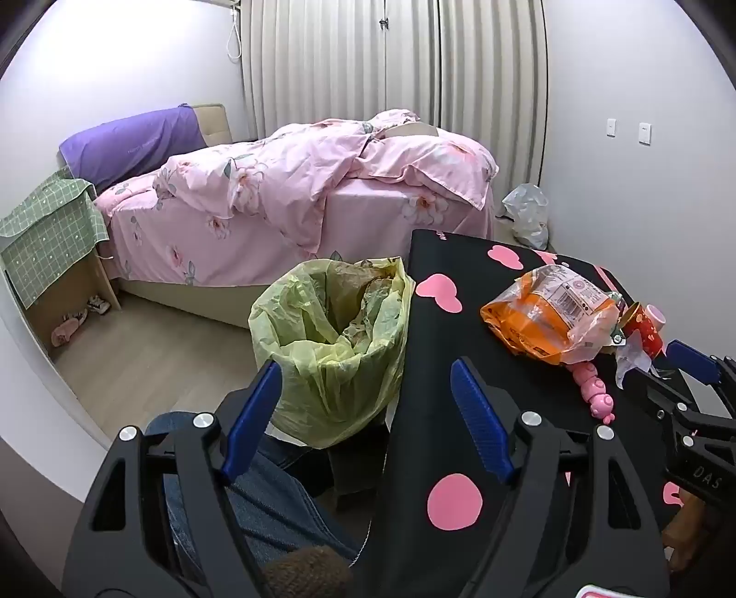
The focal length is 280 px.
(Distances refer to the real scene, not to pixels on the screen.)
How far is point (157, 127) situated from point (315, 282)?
1936mm

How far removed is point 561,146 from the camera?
1.414 m

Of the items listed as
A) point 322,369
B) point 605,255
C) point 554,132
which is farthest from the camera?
point 554,132

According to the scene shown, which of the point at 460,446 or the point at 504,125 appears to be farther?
the point at 504,125

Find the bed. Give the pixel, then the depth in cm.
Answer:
(294, 215), 61.8 cm

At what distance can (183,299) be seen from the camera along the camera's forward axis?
105.0cm

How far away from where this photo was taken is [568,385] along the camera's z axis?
0.833ft

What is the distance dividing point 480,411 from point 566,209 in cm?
193.5

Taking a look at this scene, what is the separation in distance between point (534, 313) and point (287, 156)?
61.7cm

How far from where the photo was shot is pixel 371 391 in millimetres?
332

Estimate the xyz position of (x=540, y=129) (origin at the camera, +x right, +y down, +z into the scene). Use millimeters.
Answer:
(1422, -1329, 1673)

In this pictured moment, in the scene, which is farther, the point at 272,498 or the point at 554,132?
the point at 554,132

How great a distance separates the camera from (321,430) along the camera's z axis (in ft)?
1.074

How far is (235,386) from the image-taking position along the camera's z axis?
0.859 meters

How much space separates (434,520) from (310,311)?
340 millimetres

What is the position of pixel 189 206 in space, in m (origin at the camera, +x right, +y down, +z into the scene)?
(-0.566, -0.281, 0.757)

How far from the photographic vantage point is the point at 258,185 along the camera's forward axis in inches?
22.54

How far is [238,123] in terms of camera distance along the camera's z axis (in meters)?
2.213
